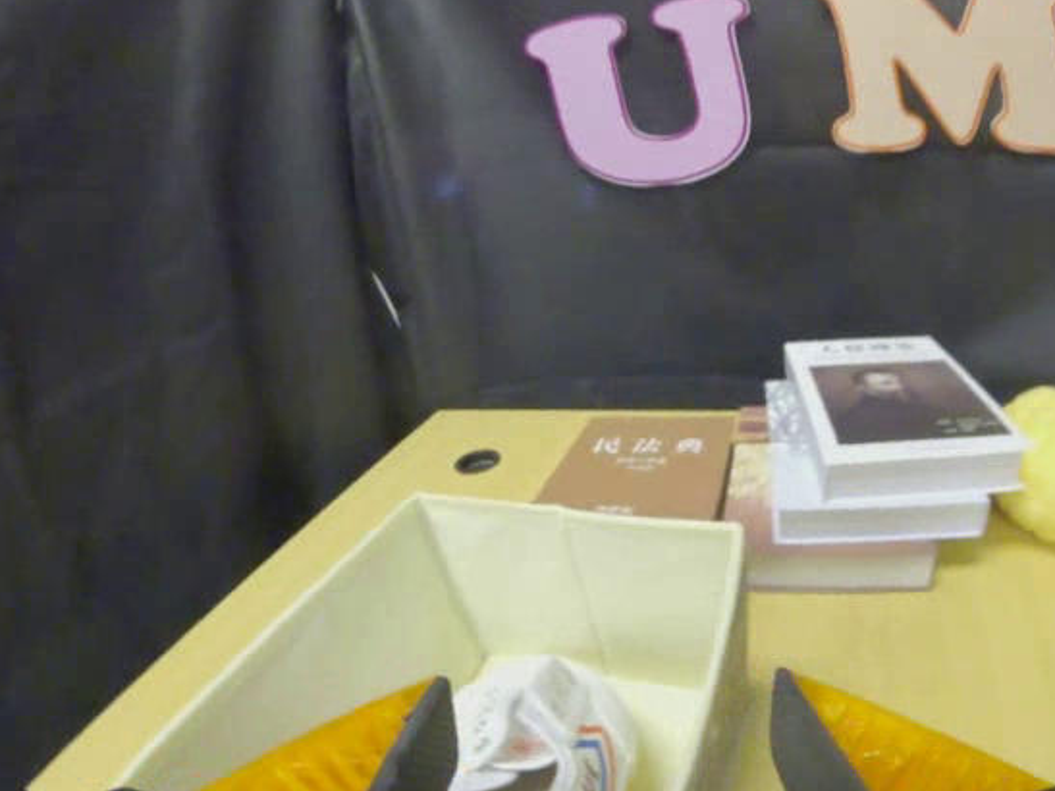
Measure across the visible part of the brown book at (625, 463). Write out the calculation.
Actual size: about 16.1 cm
Endpoints: (562, 460), (725, 469)
Size in the image = sqrt((725 - 562)^2 + (469 - 460)^2) = 163 px
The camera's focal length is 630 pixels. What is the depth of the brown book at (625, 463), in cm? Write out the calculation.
Depth = focal length * actual size / size in the image = 630 * 16.1 / 163 = 62.2 cm
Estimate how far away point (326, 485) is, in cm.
88.4
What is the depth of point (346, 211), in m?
0.832
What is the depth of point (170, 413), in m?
0.643
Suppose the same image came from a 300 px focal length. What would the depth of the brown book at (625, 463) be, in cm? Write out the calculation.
Depth = focal length * actual size / size in the image = 300 * 16.1 / 163 = 29.6 cm
